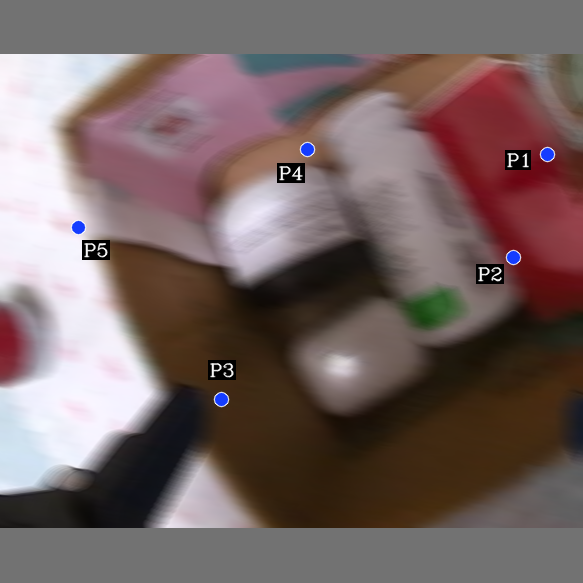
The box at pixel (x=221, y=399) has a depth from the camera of 149 mm.
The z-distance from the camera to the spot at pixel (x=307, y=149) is 212 mm.
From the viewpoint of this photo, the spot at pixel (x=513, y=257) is 159 mm away.
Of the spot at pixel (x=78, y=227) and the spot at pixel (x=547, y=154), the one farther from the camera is the spot at pixel (x=78, y=227).
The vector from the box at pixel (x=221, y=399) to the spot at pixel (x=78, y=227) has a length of 165 mm.
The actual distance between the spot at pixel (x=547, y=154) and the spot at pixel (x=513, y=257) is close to 45 mm.
